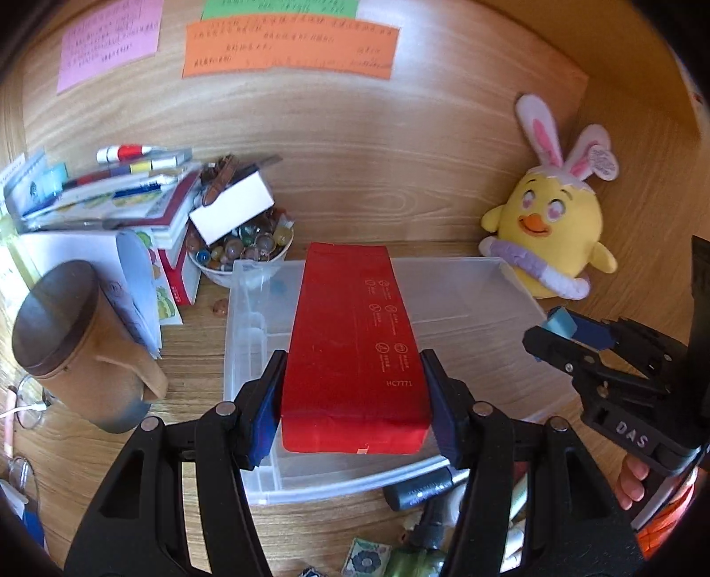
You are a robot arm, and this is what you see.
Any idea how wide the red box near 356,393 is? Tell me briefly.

I'd estimate 52 mm.

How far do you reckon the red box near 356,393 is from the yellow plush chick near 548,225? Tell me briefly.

About 311 mm, straight-line.

